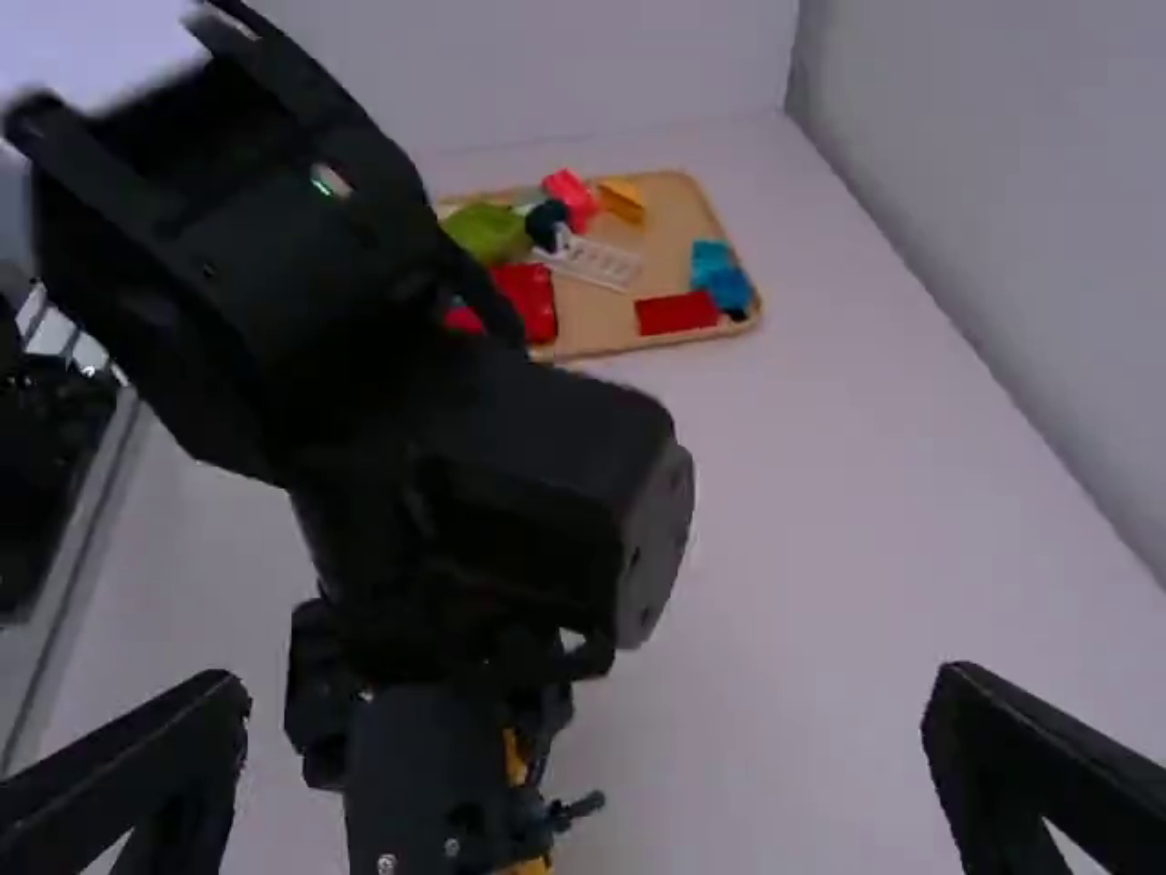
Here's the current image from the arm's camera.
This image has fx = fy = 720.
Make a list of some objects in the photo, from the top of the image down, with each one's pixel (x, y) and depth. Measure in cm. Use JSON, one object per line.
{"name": "orange block", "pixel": [620, 197], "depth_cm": 70.1}
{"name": "red block", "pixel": [582, 205], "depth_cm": 69.5}
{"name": "dark blue block", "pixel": [542, 223], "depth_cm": 65.0}
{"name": "green block", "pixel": [492, 234], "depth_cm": 64.7}
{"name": "blue block", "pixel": [709, 257], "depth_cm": 63.5}
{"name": "white plastic brick", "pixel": [614, 268], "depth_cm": 65.6}
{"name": "red block", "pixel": [529, 288], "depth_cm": 60.5}
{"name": "blue block", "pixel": [731, 290], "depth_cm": 60.0}
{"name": "red block", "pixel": [656, 316], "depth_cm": 59.2}
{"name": "wooden tray", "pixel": [593, 319], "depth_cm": 61.6}

